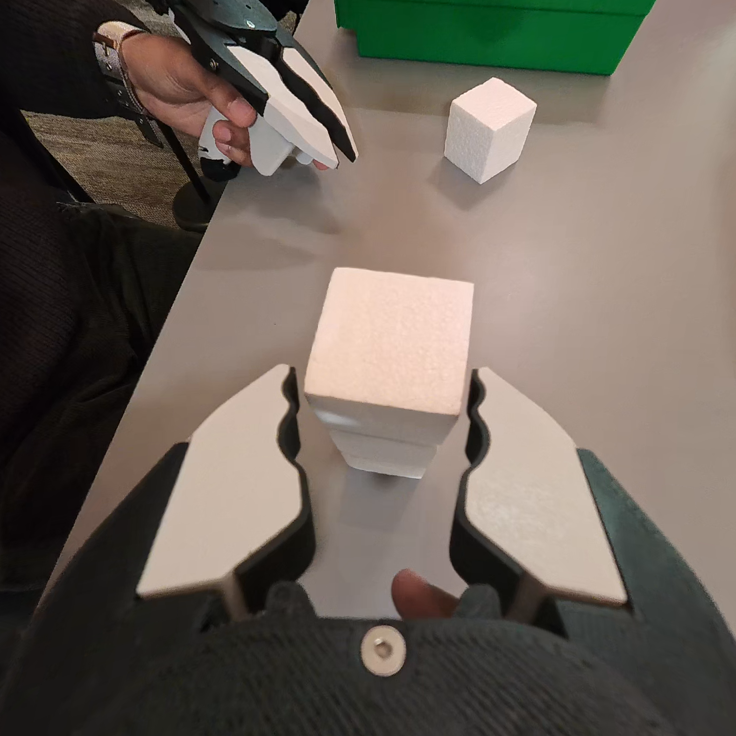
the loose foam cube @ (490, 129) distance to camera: 11.9 in.
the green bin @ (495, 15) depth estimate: 14.5 in.
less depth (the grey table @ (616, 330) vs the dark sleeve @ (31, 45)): The grey table.
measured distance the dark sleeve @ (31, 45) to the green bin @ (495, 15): 15.5 in.
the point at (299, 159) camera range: 13.5 in.
